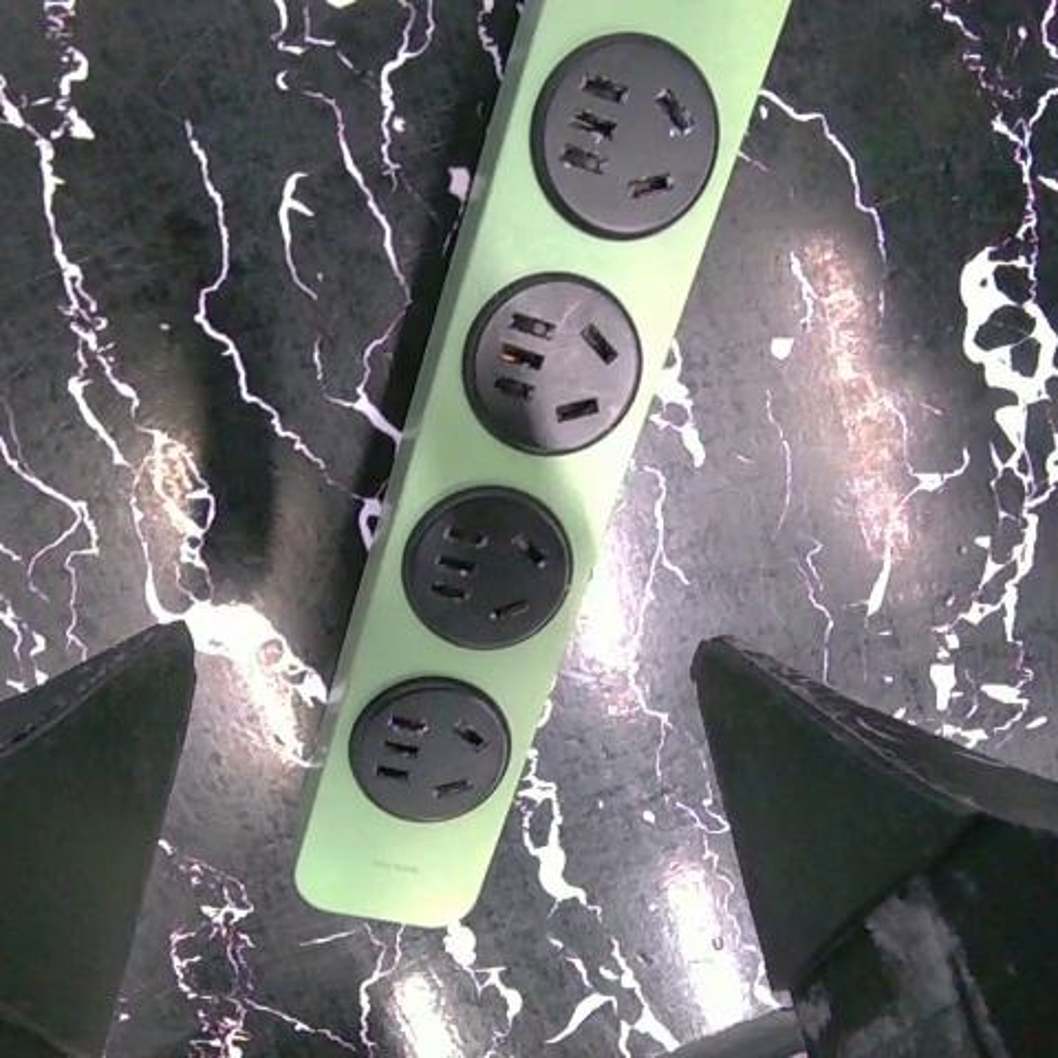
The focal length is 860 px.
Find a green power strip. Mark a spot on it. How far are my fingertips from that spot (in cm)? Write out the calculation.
Where the fingertips would meet: at (450, 648), depth ≈ 14.9 cm
Green power strip: at (406, 869), depth ≈ 20.4 cm
Ahead = object depth − fingertip depth = 20.4 − 14.9 = 5.5 cm
Right of the fingertips ≈ -1.1 cm
Down from the fingertips ≈ 6.0 cm
Total distance = √(ahead² + right² + down²) = √(5.5² + (-1.1)² + 6.0²) = 8.2 cm
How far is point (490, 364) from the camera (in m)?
0.171
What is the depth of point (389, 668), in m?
0.190
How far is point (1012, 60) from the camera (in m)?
0.209
